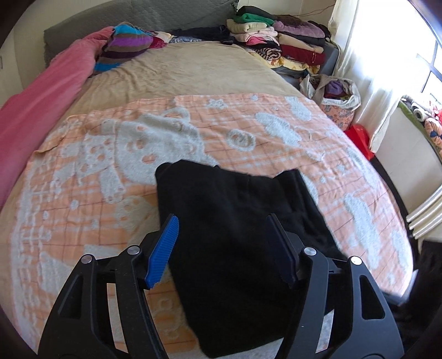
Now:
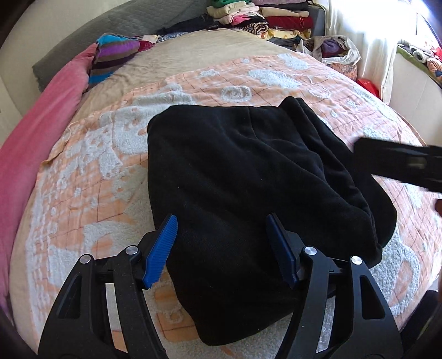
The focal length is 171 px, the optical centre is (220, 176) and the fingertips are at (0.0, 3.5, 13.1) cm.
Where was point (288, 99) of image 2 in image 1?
[286, 173]
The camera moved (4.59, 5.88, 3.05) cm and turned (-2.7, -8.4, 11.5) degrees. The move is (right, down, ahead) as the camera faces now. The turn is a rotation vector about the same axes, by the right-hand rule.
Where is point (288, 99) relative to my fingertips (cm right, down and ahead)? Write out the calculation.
Same point in image 1: (286, 173)
Lens distortion: too large to triangulate
Depth ≈ 18.4 cm
Right of the camera ≈ 8.4 cm
Down from the camera ≈ -9.5 cm
Offset = (right, down, depth) − fingertips = (8.4, -9.5, 18.4) − (0.0, 3.5, 13.1) = (8.4, -13.0, 5.3) cm
Is that point where the fingertips would close? no
